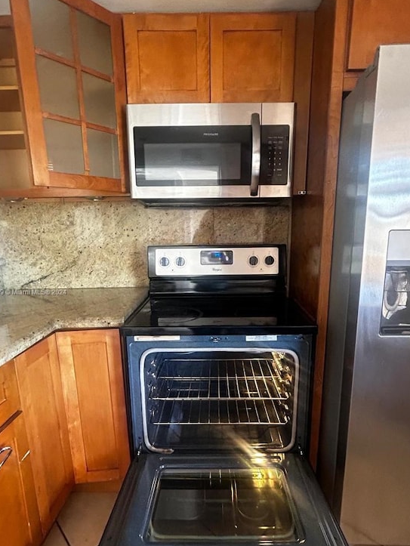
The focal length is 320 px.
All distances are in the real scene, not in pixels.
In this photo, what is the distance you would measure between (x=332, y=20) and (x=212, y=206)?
977 millimetres

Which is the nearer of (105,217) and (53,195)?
(53,195)

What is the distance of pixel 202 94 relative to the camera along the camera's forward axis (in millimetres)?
1518

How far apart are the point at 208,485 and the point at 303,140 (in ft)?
4.97

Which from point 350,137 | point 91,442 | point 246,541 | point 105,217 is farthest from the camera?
point 105,217

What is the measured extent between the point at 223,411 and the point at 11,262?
1.56m

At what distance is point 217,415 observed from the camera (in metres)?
1.47

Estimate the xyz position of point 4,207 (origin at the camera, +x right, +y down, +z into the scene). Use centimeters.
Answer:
(-120, -39, 195)

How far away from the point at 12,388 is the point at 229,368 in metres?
0.96

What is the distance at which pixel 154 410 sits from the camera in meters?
1.41

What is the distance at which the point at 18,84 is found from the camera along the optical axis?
1267 mm

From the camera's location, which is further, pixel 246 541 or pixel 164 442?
pixel 164 442

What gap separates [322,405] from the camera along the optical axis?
1356mm

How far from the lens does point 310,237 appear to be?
1498 mm

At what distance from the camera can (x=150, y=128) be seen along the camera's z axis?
4.93ft

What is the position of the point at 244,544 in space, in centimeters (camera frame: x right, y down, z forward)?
(12, 81, 89)

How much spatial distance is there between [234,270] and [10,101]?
4.75 feet

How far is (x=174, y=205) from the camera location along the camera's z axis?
1.88 metres

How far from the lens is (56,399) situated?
137 centimetres

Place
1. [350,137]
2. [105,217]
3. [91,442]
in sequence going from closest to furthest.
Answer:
[350,137] → [91,442] → [105,217]

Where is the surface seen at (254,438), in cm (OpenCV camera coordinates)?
(22, 75, 138)

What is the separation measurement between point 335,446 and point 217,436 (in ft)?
1.65

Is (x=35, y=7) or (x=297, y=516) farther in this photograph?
(x=35, y=7)
